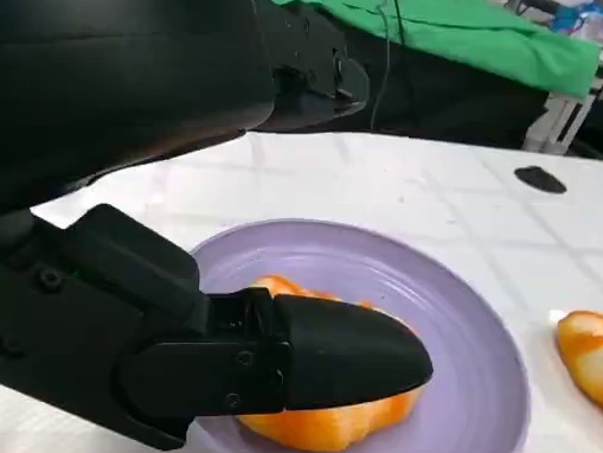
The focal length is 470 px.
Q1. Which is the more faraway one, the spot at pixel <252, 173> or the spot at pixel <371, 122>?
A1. the spot at pixel <371, 122>

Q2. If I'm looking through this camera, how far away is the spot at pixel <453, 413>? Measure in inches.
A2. 9.6 inches

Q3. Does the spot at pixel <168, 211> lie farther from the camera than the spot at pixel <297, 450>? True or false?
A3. true

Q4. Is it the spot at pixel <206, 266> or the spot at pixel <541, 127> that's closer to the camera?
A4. the spot at pixel <206, 266>

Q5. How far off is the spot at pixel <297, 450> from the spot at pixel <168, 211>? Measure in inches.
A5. 8.4 inches

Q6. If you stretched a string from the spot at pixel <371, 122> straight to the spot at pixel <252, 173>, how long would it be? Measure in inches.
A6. 15.2 inches

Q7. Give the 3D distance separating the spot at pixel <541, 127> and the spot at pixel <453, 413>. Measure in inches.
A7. 27.3 inches

